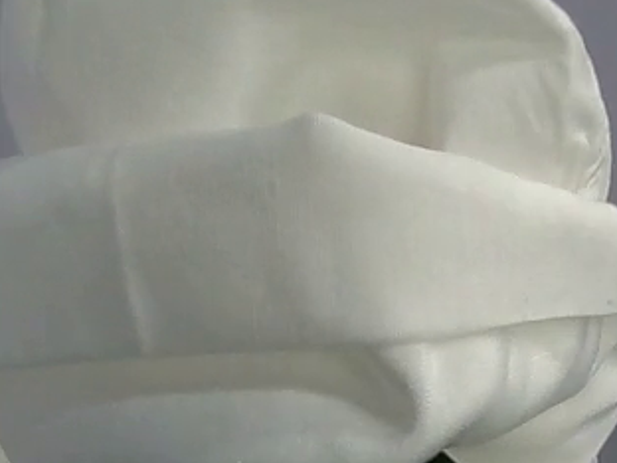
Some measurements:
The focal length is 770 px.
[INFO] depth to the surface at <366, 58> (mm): 133
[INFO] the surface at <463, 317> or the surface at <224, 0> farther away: surface at <224, 0>
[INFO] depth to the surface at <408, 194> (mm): 96
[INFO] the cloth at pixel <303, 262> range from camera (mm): 96
